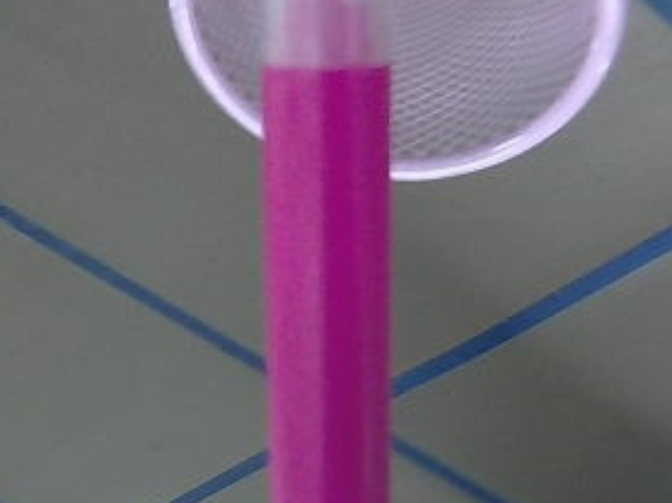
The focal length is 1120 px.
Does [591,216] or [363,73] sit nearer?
[363,73]

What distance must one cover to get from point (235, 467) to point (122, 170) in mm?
210

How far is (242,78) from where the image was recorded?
245 mm

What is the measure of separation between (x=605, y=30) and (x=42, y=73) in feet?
0.729

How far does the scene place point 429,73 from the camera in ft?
0.911

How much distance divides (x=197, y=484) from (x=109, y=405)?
3.07 inches

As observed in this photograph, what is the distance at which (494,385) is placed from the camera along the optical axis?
0.486 meters

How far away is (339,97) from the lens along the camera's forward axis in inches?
4.73

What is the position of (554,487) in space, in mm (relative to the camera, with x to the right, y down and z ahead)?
(103, 112, 539)

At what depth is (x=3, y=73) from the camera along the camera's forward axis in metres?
0.387

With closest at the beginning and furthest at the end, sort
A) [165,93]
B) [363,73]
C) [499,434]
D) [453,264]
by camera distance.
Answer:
1. [363,73]
2. [165,93]
3. [453,264]
4. [499,434]

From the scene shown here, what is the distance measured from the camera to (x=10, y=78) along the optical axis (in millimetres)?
389

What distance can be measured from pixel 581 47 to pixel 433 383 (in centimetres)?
27.1

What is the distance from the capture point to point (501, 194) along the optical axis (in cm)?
40.1

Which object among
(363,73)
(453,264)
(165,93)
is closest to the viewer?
(363,73)

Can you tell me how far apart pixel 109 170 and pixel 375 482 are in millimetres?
302

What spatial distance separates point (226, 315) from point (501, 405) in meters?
0.127

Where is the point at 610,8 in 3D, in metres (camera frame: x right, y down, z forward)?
(0.052, -0.047, 0.222)

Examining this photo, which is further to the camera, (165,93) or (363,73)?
(165,93)

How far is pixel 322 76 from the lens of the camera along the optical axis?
0.391 feet

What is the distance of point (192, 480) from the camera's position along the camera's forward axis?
1.927 feet

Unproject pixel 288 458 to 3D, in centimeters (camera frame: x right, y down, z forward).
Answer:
(-0.6, 2.5, 13.4)
